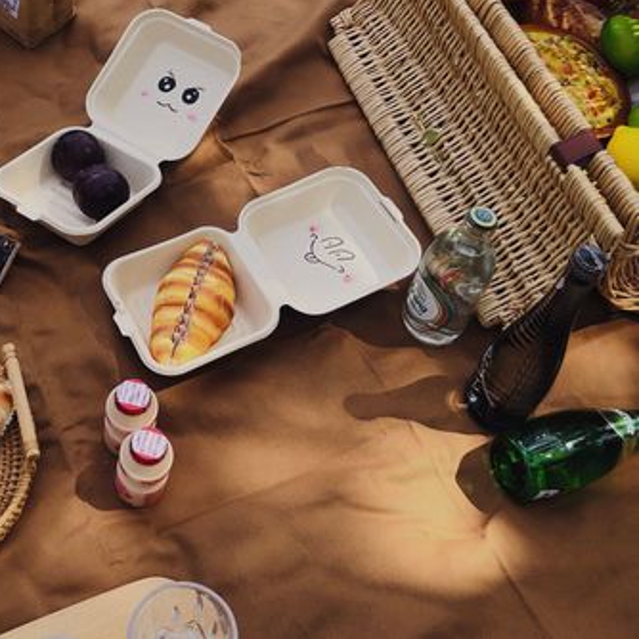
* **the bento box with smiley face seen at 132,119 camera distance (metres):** 1.40
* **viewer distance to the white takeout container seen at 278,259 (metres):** 1.32
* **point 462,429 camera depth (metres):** 1.24
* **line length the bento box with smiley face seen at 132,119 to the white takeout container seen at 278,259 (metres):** 0.21
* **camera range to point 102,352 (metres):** 1.28
